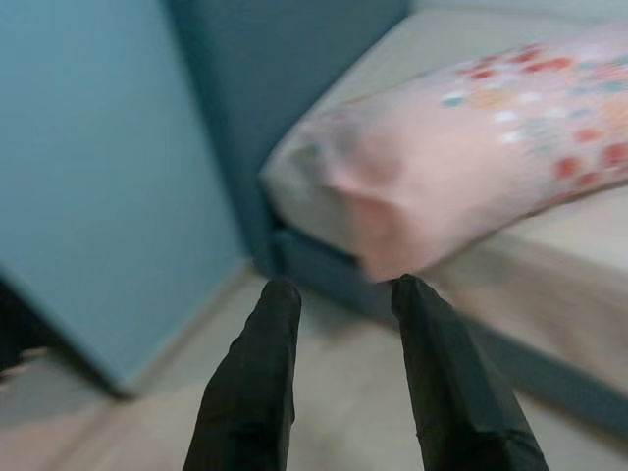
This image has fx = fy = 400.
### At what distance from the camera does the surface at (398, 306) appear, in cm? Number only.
9.3

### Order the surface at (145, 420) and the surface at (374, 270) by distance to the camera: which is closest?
surface at (374, 270)

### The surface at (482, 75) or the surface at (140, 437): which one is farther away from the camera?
surface at (140, 437)

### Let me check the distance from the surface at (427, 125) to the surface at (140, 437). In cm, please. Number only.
86.4

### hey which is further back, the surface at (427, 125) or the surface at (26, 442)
surface at (26, 442)

